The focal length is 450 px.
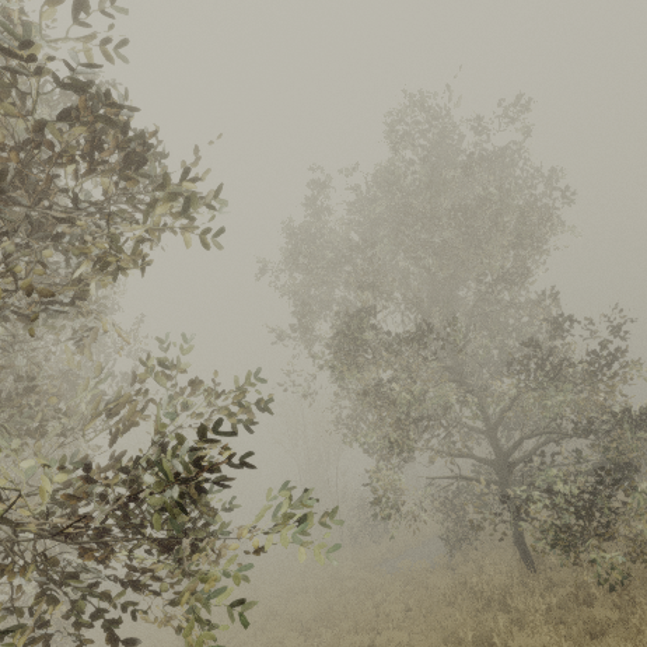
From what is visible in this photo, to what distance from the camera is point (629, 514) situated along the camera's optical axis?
9.56 meters

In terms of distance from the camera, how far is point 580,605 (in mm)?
10966

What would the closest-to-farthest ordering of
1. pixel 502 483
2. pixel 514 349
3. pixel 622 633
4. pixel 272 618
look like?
pixel 622 633, pixel 502 483, pixel 514 349, pixel 272 618

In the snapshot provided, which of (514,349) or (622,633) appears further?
(514,349)

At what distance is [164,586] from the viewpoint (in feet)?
13.7

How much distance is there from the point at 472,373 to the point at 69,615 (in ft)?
41.0

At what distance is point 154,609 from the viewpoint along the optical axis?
87.1 feet

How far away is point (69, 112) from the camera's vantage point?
339 cm

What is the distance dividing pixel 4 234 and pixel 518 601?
44.0ft

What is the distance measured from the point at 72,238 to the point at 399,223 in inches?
476

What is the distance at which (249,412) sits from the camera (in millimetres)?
5433

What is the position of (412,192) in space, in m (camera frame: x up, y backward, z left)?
(4.16, -13.70, -2.86)

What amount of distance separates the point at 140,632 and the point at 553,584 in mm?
19356

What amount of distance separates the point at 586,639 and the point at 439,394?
600cm

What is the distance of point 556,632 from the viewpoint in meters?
9.64

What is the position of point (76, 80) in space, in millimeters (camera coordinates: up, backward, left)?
(1724, -3256, 1715)

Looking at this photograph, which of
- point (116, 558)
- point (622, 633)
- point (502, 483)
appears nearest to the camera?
point (116, 558)

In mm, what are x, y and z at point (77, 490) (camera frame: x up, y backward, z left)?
(-1877, -5467, 2747)

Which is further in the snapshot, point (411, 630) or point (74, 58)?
point (411, 630)

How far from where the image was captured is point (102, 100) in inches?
132

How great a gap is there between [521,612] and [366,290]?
379 inches

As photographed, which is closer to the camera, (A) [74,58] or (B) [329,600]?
(A) [74,58]
